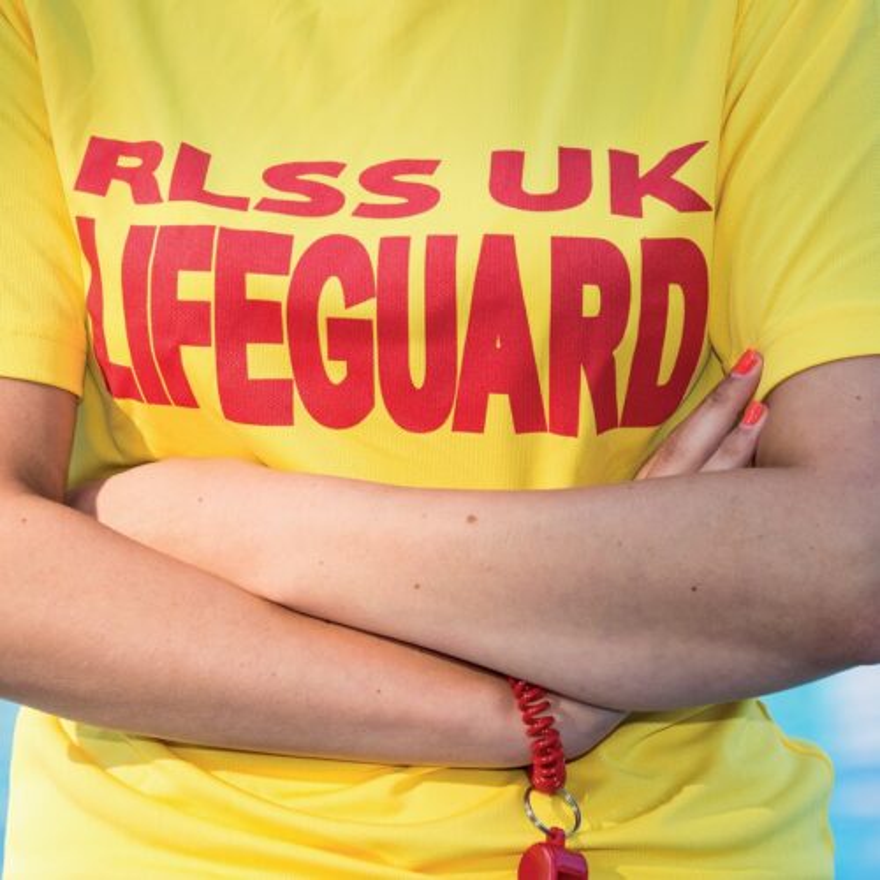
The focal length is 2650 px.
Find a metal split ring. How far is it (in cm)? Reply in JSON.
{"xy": [565, 798], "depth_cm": 113.7}
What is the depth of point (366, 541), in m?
1.114
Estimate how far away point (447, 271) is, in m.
1.155
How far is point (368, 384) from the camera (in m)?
1.168
